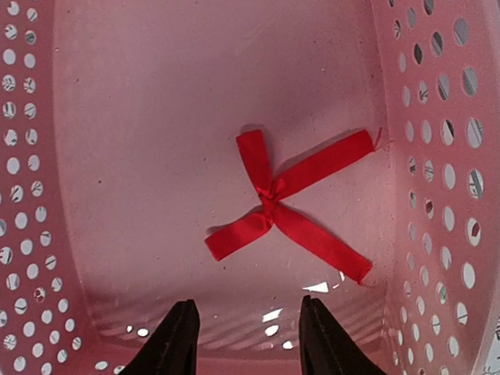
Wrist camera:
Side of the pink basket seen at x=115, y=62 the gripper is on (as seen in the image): right
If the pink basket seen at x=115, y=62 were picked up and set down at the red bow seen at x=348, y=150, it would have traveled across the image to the right.
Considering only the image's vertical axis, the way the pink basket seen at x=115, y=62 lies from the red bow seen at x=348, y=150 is up.
